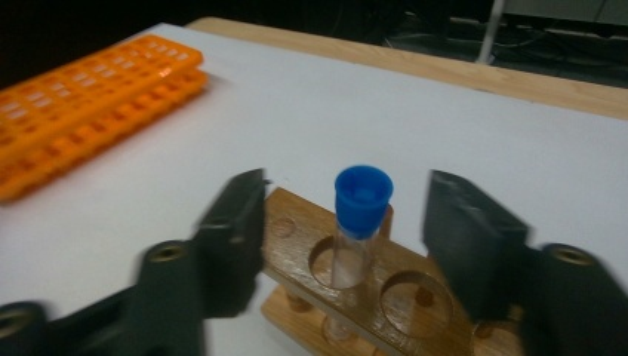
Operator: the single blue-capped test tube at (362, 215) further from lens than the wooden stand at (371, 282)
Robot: no
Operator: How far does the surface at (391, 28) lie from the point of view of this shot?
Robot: roughly 1934 millimeters
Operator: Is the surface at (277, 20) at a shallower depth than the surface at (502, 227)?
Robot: no
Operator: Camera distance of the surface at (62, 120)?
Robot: roughly 288 millimeters
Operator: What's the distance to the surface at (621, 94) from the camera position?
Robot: roughly 342 millimeters
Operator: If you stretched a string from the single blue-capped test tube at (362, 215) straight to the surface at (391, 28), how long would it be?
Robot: roughly 2118 millimeters
